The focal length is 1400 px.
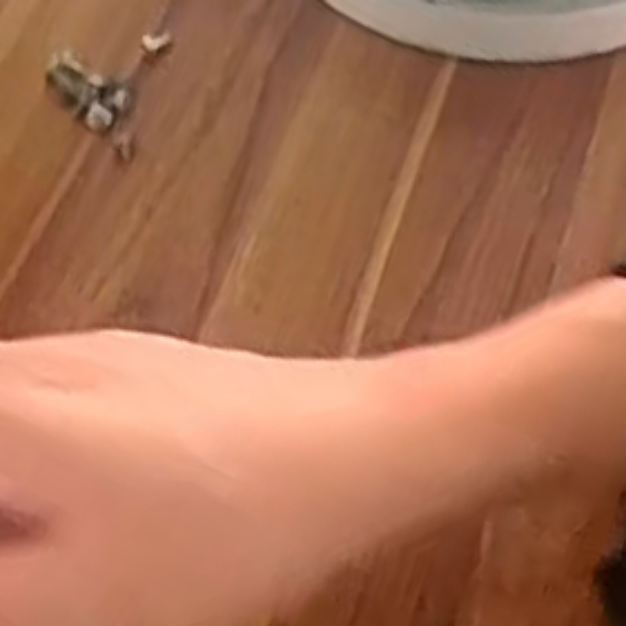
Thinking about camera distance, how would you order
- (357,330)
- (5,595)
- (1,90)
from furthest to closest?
(1,90)
(357,330)
(5,595)

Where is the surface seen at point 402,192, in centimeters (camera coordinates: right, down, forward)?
(3.1, -4.1, 48.0)

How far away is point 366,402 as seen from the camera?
32.4 cm

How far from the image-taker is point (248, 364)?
1.141 ft

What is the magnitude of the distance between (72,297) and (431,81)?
0.484ft

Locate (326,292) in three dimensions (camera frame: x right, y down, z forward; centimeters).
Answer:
(0.5, -0.7, 47.1)

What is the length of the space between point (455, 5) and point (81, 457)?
0.246 m

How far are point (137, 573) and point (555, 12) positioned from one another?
26.6 centimetres

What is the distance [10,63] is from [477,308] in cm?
19.4

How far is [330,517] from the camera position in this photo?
0.307 m

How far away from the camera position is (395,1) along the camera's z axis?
1.634 ft

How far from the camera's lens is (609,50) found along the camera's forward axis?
50.1 centimetres

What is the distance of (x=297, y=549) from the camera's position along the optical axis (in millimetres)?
306

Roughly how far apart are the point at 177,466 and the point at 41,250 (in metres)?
0.191

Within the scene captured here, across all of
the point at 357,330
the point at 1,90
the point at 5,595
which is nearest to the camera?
the point at 5,595

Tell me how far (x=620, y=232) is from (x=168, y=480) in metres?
0.225

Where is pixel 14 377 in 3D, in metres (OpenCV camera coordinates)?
(-0.067, 0.015, 0.329)

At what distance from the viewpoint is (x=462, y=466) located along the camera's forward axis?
1.026 feet

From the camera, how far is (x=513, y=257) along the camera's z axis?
471 mm

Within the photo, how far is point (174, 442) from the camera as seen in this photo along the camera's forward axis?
1.031ft

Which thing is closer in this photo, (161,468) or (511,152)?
(161,468)

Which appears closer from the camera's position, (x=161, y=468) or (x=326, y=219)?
(x=161, y=468)
